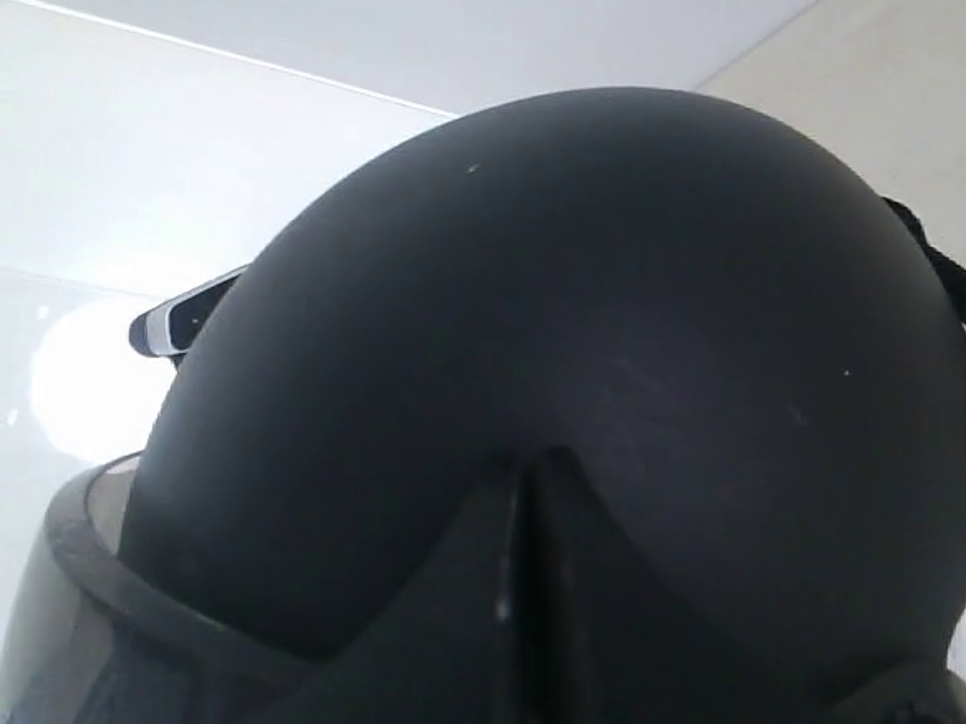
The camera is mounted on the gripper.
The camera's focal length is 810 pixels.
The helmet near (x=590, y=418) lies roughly 2.2 cm from the fingertips.
